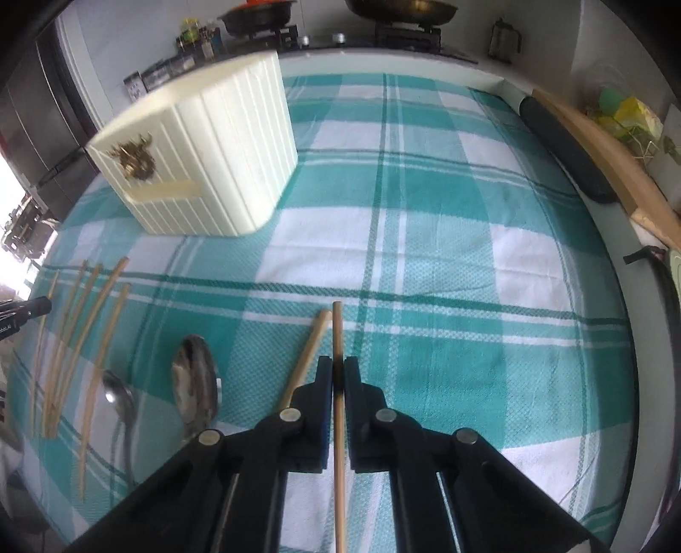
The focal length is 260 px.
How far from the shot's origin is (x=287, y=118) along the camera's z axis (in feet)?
0.64

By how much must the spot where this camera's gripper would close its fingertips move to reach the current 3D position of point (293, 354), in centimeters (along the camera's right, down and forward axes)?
(-2.7, 0.0, 2.6)

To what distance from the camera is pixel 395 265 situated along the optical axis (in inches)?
7.05

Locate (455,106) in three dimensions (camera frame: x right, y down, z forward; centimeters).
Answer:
(19.5, -30.5, 31.2)

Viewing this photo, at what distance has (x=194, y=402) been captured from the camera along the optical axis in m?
0.13

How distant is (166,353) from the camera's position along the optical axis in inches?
6.30

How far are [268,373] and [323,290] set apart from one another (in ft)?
0.21

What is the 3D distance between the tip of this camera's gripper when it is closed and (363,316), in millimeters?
44

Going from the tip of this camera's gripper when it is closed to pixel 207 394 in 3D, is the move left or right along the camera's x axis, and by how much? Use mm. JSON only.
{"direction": "left", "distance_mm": 76}

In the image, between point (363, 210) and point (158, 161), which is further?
point (363, 210)

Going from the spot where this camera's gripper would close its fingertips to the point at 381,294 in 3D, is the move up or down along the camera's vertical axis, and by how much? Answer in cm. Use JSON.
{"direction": "up", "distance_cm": 3.7}

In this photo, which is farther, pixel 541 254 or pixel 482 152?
pixel 482 152

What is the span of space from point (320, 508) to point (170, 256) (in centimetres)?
23.0

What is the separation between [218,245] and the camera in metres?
0.20

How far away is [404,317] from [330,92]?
406mm

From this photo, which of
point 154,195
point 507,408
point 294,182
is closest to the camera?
point 507,408

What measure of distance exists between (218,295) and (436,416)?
16.7cm

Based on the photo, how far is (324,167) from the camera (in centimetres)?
23.8

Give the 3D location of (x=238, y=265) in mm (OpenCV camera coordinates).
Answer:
(-75, -22, 191)

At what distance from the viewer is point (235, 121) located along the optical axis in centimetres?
12.8

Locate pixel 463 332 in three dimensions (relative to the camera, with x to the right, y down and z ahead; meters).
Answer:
(0.082, 0.024, 0.153)

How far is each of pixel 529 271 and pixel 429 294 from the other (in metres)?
0.09

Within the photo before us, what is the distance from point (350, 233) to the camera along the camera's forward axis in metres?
0.20

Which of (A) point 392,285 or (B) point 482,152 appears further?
(B) point 482,152

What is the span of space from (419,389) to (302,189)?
0.19m

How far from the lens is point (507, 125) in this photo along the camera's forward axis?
287mm

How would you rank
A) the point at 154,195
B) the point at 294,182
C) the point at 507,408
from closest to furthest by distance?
the point at 507,408
the point at 154,195
the point at 294,182
